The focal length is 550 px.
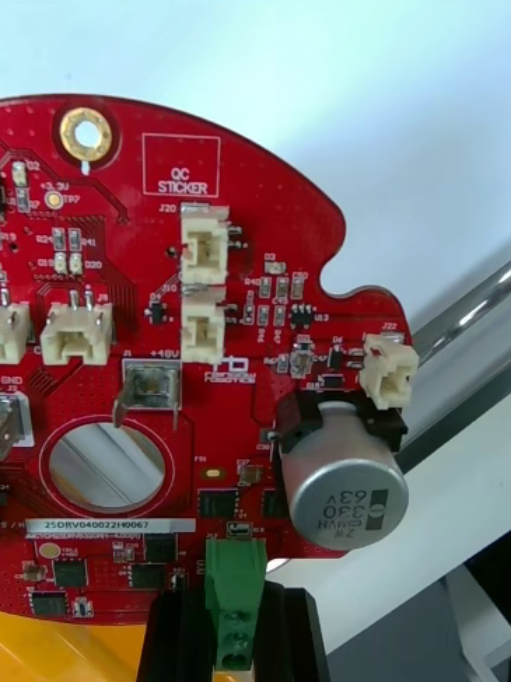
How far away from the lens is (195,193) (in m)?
0.077

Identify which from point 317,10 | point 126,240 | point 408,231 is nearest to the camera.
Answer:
point 126,240

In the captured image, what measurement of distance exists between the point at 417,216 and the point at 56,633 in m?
0.185

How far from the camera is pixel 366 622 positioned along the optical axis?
262mm

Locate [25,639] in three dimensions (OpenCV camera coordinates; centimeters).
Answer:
(-6.6, 8.6, 15.4)

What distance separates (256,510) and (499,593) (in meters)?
0.531

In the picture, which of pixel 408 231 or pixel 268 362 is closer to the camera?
pixel 268 362

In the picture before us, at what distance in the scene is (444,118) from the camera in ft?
0.658

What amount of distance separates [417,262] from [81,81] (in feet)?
0.445

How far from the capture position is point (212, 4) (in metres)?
0.179

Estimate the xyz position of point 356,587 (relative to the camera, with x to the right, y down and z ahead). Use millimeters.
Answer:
(47, 115, 255)

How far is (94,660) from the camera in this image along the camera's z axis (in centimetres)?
16.2

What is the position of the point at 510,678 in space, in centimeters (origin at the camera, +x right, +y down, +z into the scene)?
(23.0, 30.5, 49.4)

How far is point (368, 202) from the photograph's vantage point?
0.204 metres

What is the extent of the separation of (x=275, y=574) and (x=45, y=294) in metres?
0.203

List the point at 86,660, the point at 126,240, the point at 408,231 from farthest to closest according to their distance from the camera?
the point at 408,231 > the point at 86,660 > the point at 126,240

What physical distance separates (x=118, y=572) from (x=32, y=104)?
0.275ft

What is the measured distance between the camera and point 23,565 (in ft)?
0.339

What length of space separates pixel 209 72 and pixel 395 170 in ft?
0.244

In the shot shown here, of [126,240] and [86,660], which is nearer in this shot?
[126,240]

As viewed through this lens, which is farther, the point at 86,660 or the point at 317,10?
the point at 317,10

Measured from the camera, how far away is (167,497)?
3.92 inches

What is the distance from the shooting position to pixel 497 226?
0.215m
